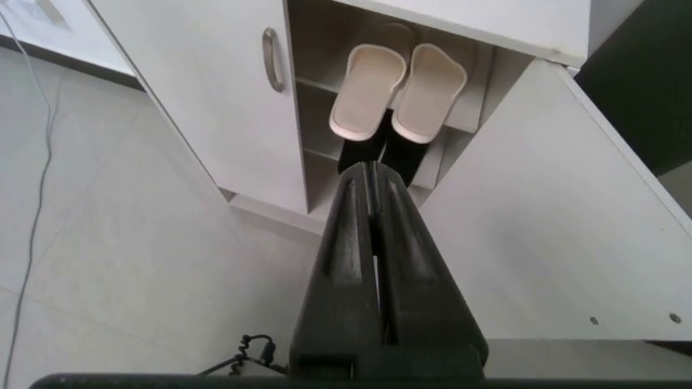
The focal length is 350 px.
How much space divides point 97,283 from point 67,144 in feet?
1.75

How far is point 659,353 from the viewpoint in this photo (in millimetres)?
1008

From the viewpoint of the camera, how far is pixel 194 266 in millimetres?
1119

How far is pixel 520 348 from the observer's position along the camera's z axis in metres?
1.02

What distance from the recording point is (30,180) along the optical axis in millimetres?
1228

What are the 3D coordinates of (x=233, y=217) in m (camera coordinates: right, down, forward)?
(-0.357, 0.083, 1.155)

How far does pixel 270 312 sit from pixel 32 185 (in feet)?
3.11

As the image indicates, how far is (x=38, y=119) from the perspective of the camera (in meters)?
1.31

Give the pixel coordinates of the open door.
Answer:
(551, 226)

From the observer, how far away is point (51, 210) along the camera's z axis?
3.910 feet

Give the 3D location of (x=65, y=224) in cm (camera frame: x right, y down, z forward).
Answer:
(-92.2, 10.7, 117.6)

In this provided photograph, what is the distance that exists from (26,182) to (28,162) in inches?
2.98

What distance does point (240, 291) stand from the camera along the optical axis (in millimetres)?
1092

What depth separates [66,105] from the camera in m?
1.31

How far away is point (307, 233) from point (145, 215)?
54.7 cm

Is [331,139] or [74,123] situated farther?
[74,123]

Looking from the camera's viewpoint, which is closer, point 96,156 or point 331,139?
point 331,139
